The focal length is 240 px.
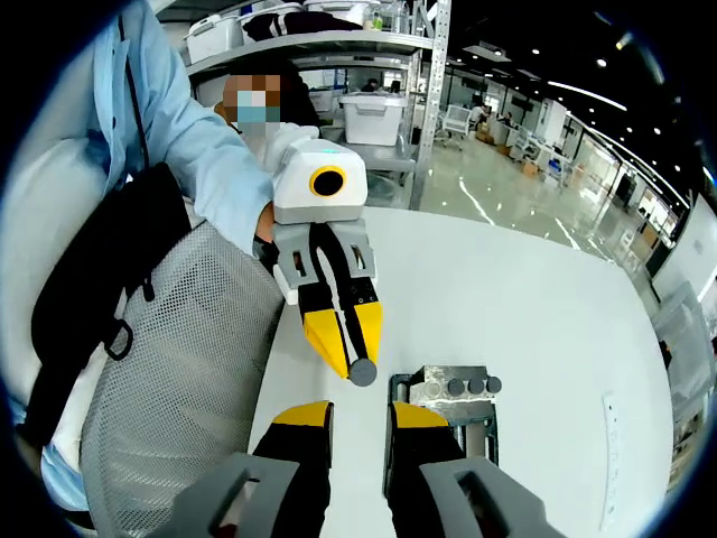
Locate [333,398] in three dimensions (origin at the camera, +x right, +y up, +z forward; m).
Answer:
(-0.033, -0.128, 0.246)

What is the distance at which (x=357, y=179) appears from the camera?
167 mm

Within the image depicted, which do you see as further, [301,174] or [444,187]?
[444,187]

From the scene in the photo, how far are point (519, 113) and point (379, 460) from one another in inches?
240.91

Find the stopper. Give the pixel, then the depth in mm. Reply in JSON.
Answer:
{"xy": [361, 371], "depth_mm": 143}

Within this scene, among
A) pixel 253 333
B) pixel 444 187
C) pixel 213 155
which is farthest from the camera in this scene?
pixel 444 187

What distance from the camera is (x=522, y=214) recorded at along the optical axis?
215.0cm

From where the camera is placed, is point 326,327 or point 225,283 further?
point 225,283

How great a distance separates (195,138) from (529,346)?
0.562 metres

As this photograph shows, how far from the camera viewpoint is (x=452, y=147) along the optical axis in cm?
342.9

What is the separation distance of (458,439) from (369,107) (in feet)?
3.660

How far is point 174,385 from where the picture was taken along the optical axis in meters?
0.194

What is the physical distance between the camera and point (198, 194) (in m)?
0.219

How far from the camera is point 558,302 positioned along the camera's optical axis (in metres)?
0.360

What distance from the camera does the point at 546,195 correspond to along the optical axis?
263.2 cm

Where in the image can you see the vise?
(409, 392)

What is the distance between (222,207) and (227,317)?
14.2cm

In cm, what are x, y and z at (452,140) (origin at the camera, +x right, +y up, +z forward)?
(161.2, 259.6, 343.2)

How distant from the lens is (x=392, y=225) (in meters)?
0.470
